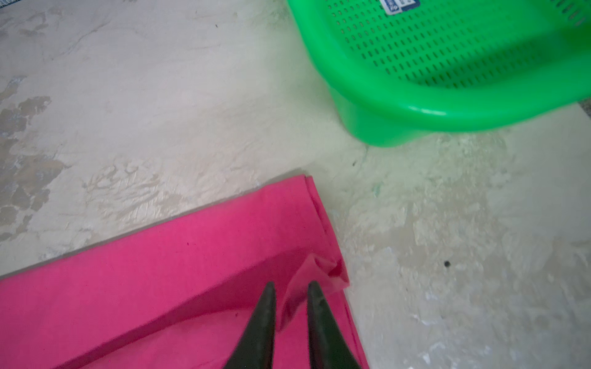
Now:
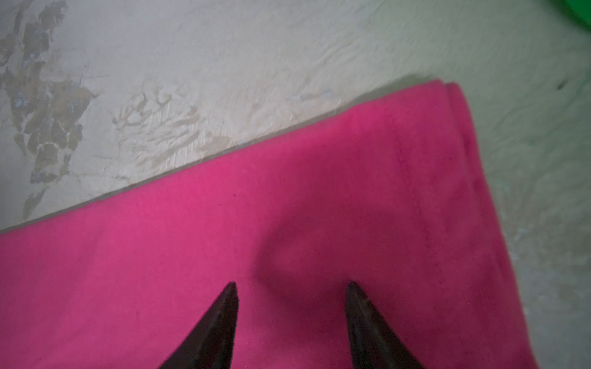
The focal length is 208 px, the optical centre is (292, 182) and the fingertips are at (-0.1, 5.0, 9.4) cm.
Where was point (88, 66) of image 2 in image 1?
[64, 144]
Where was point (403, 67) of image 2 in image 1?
[286, 153]
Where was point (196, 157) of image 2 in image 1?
[155, 210]
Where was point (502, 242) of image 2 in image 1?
[337, 246]
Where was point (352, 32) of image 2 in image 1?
[259, 134]
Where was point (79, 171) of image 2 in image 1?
[39, 228]
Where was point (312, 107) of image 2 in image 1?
[237, 174]
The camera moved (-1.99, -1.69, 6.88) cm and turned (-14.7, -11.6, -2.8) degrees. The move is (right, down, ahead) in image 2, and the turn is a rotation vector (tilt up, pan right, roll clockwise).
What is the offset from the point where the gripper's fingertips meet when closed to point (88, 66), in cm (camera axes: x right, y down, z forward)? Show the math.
Same point in image 1: (64, 144)
Lens distortion: small
With the camera's turn undone = (64, 144) rotated by (14.7, 11.6, 2.8) degrees = (130, 88)
Disparity in x = 130 - 88 = 42 px
Pixels from centre = 130 - 292 = -162 px
Depth = (focal length * move right - pixels from centre * move ahead) / disparity = (208 * (-1.99) - (-162) * 6.88) / 42 = (-413.92 - (-1114.56)) / 42 = 700.64 / 42 = 16.7 cm
Right of the camera ≈ -16.4 cm
Down from the camera ≈ -8.8 cm
Offset = (right, down, depth) - fingertips = (-16.4, -8.8, 16.7) - (-0.1, 5.0, 9.4) = (-16.3, -13.8, 7.3) cm
Would the fingertips close on that exact spot? no
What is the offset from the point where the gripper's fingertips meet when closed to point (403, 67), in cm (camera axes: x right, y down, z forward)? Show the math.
Same point in image 1: (286, 153)
Lens distortion: small
With the camera's turn undone = (286, 153) rotated by (14.7, 11.6, 2.8) degrees = (333, 95)
Disparity in x = 333 - 403 = -70 px
Pixels from centre = 333 - 292 = 41 px
Depth = (focal length * move right - pixels from centre * move ahead) / disparity = (208 * (-1.99) - 41 * 6.88) / (-70) = (-413.92 - 282.08) / (-70) = -696 / (-70) = 9.9 cm
Right of the camera ≈ 5.3 cm
Down from the camera ≈ -5.2 cm
Offset = (right, down, depth) - fingertips = (5.3, -5.2, 9.9) - (-0.1, 5.0, 9.4) = (5.4, -10.2, 0.5) cm
Would the fingertips close on that exact spot? no
